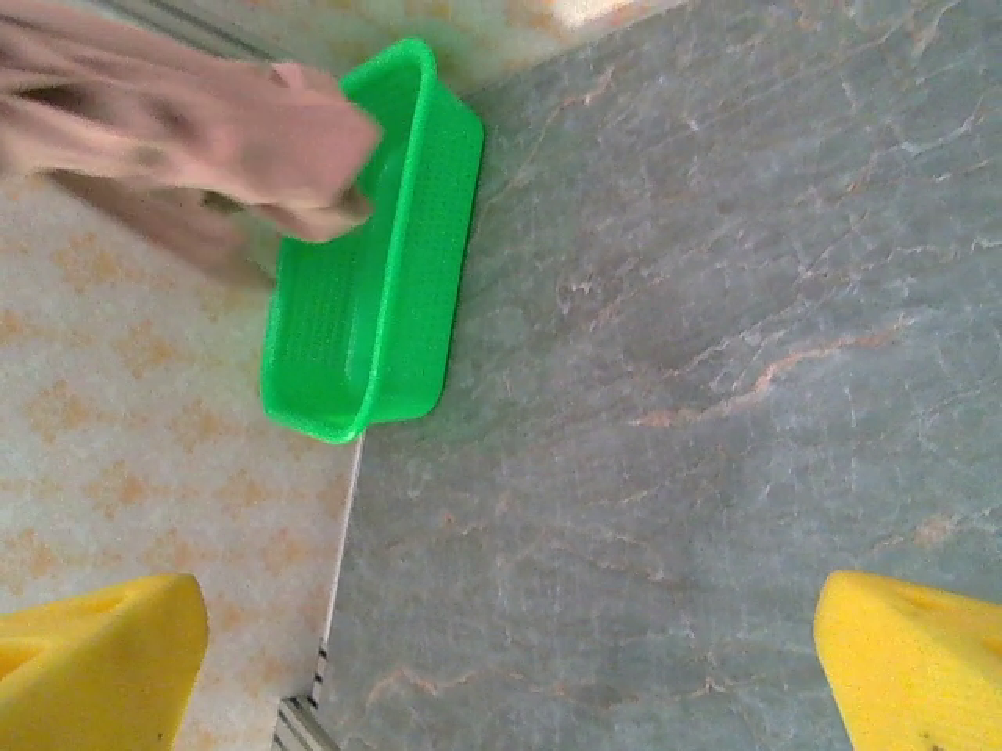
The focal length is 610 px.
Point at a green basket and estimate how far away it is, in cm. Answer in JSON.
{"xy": [364, 304], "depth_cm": 72.4}
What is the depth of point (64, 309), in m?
0.57
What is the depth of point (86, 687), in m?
0.07
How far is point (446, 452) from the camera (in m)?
0.57
